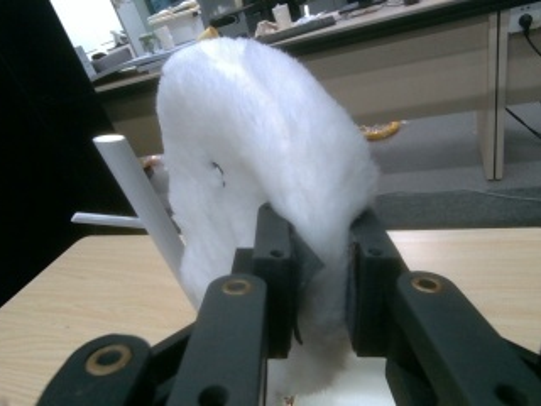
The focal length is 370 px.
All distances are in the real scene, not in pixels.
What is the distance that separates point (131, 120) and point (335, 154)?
2115mm

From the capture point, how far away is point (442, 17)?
1.280 m

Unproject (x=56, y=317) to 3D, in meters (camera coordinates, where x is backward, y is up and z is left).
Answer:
(-0.546, -0.169, 0.315)

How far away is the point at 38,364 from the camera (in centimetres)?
47.4

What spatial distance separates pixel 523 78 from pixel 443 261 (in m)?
1.239

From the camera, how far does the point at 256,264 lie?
0.076 metres

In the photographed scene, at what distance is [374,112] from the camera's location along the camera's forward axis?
1.587 meters

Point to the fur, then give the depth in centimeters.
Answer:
(267, 144), 9.2 centimeters

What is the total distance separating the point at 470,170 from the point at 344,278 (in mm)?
1859

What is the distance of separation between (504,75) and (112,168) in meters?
1.484

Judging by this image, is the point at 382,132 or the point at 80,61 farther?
the point at 382,132

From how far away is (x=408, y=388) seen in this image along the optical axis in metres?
0.068

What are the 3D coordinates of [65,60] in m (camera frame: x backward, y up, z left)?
(-1.291, 0.500, 0.717)

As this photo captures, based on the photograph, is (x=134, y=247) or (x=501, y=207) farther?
(x=501, y=207)

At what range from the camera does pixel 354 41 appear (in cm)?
144.1

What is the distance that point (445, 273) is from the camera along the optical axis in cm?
40.0

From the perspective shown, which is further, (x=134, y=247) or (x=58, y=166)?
(x=58, y=166)

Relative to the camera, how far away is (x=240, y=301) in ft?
0.212
